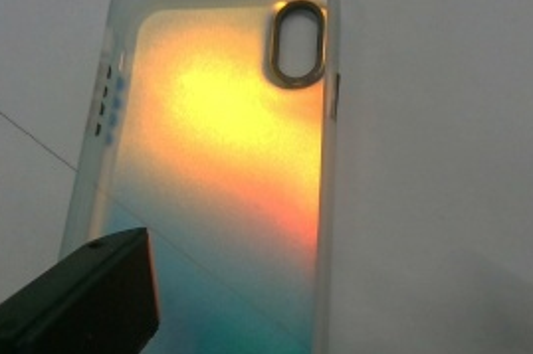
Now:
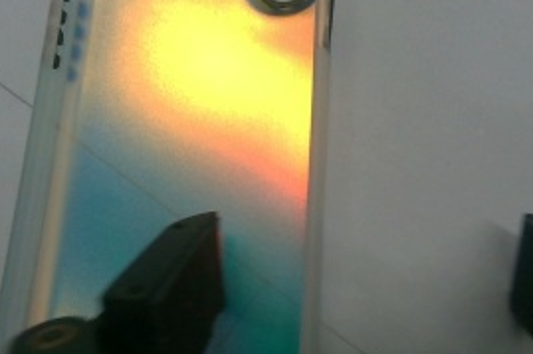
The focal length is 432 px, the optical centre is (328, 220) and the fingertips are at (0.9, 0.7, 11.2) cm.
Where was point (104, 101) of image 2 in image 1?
[136, 163]
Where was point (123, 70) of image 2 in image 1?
[155, 136]
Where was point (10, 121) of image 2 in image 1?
[56, 183]
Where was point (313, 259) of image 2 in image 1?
[323, 303]
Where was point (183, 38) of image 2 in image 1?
[207, 108]
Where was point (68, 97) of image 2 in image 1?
[105, 160]
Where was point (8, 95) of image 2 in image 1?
[55, 160]
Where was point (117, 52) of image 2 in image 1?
[150, 120]
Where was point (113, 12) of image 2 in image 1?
[148, 86]
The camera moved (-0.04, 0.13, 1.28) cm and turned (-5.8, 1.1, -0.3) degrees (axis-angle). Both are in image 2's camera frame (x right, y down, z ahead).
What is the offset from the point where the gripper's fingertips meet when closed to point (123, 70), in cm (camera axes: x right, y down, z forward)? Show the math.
Same point in image 1: (155, 136)
Lens distortion: small
Without the rotation = (155, 136) rotated by (5.8, -1.1, 0.3) degrees = (141, 88)
Disparity in x = 141 - 123 = 18 px
Pixels from centre = 141 - 328 = -187 px
Depth = (focal length * move right - pixels from centre * move ahead) / disparity = (432 * (-0.04) - (-187) * 1.28) / 18 = (-17.28 - (-239.36)) / 18 = 222.08 / 18 = 12.3 cm
Right of the camera = (x - centre x) * depth / focal length = (123 - 328) * 12.3 / 432 = -5.8 cm
Down from the camera = (y - centre y) * depth / focal length = (70 - 220) * 12.3 / 432 = -4.3 cm
Offset = (right, down, depth) - fingertips = (-5.8, -4.3, 12.3) - (0.9, 0.7, 11.2) = (-6.7, -5.0, 1.1) cm
Between the fingers? no
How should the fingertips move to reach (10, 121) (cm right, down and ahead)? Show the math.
Same point in image 1: (56, 183)
Lens distortion: small
Without the rotation = (56, 183) rotated by (5.8, -1.1, 0.3) degrees = (41, 136)
Disparity in x = 41 - 10 = 31 px
Pixels from centre = 41 - 328 = -287 px
Depth = (focal length * move right - pixels from centre * move ahead) / disparity = (432 * (-0.04) - (-287) * 1.28) / 31 = (-17.28 - (-367.36)) / 31 = 350.08 / 31 = 11.3 cm
Right of the camera = (x - centre x) * depth / focal length = (10 - 328) * 11.3 / 432 = -8.3 cm
Down from the camera = (y - centre y) * depth / focal length = (121 - 220) * 11.3 / 432 = -2.6 cm
Offset = (right, down, depth) - fingertips = (-8.3, -2.6, 11.3) - (0.9, 0.7, 11.2) = (-9.2, -3.3, 0.1) cm
Between the fingers? no
